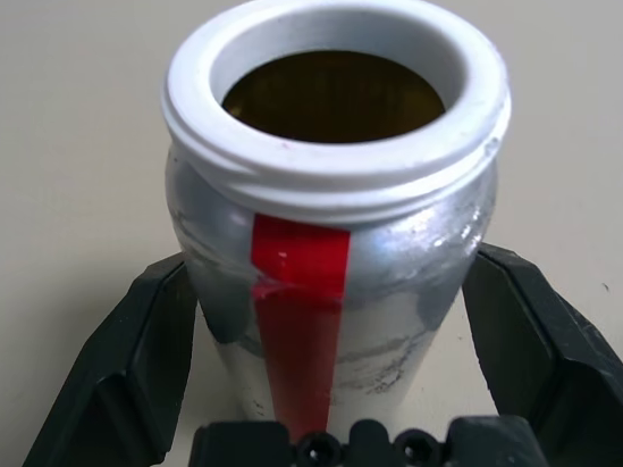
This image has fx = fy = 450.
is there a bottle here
Yes
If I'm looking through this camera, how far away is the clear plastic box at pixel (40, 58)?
Not in frame
